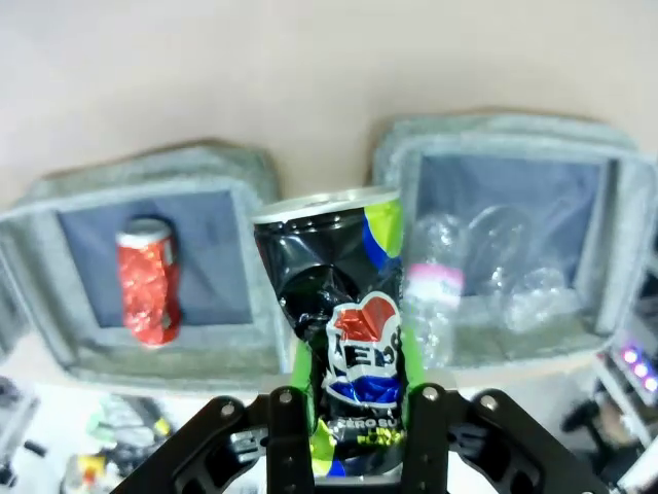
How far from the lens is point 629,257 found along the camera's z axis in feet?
1.00

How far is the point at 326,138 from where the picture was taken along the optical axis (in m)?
0.32

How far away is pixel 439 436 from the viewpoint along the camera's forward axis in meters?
0.09

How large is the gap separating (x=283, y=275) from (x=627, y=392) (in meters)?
1.95

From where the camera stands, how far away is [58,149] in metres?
0.31

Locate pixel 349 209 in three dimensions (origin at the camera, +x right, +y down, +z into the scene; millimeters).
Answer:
(7, -14, 109)

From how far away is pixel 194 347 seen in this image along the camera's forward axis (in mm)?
419

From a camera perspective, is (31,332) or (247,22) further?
(31,332)

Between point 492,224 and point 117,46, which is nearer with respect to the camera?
point 117,46

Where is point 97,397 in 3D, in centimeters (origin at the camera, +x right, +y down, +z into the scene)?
(-49.7, 30.6, 67.6)

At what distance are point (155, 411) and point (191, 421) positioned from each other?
717 millimetres

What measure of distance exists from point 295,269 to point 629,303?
403mm

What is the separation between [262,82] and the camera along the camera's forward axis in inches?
11.50

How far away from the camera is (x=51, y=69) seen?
10.47 inches

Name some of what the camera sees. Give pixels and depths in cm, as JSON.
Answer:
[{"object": "crumpled dark blue soda can", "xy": [344, 339], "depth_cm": 11.6}]

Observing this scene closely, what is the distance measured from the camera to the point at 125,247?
1.030 feet

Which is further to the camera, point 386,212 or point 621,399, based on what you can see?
point 621,399

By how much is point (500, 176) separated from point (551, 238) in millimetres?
102
